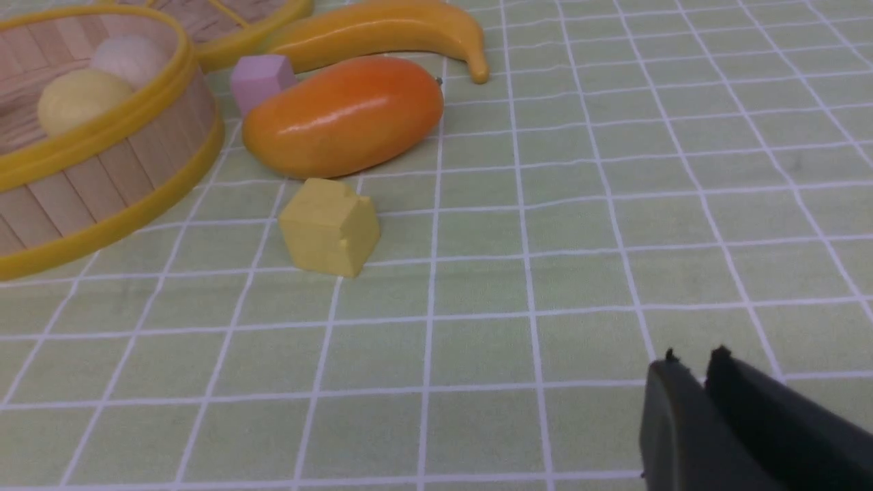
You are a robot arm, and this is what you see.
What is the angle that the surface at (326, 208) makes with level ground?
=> 2°
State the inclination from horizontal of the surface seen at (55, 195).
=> 90°
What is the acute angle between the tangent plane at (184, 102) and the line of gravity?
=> 1°
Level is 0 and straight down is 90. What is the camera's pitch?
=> 43°
